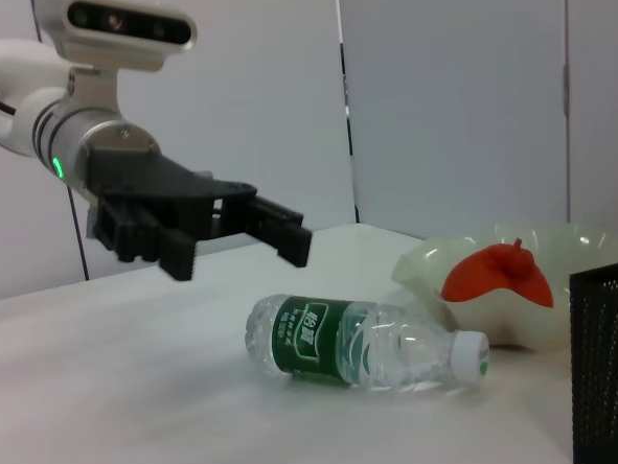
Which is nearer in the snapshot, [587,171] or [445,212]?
[587,171]

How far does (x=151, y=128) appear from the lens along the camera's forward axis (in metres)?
0.849

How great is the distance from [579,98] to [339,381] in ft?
1.117

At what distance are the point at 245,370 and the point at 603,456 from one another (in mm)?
275

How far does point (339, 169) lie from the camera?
959 millimetres

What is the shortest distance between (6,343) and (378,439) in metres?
0.415

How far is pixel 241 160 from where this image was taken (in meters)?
0.901

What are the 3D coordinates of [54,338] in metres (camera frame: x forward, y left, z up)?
(0.631, 0.249, -0.104)

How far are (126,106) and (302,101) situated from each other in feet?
0.805

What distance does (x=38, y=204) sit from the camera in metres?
0.813

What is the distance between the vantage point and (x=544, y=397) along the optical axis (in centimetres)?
41.9

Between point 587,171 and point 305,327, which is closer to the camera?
point 305,327

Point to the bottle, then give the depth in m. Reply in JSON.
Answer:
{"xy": [355, 344], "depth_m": 0.434}

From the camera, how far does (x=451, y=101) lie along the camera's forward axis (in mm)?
736

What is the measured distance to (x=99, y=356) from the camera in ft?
1.871

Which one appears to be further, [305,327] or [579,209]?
[579,209]

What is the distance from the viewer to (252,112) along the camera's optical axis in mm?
894

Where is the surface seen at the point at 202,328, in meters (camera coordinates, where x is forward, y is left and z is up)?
(0.610, 0.102, -0.093)
